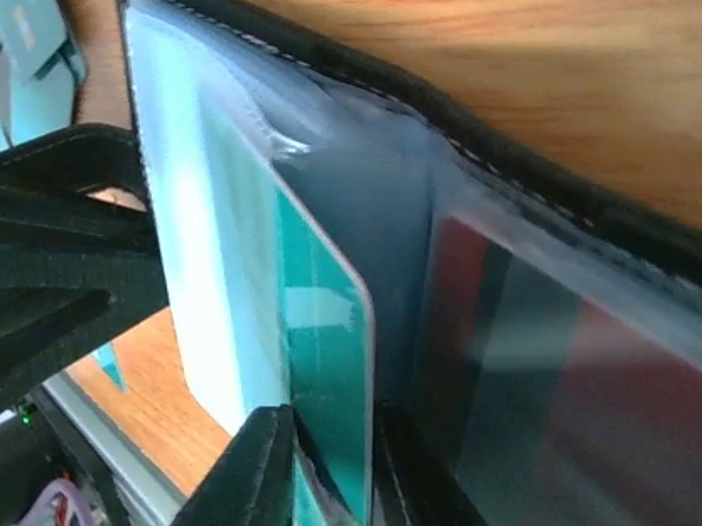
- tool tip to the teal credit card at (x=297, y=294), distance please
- It's 0.025 meters.
